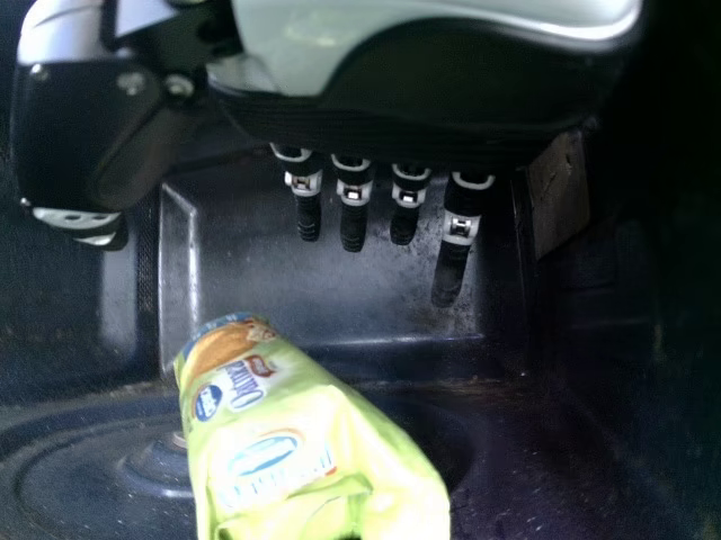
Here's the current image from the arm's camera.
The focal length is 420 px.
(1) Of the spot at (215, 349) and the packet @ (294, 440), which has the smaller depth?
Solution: packet @ (294, 440)
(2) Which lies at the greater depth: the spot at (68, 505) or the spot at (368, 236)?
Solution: spot at (368, 236)
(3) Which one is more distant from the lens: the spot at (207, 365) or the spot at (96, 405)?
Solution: spot at (96, 405)
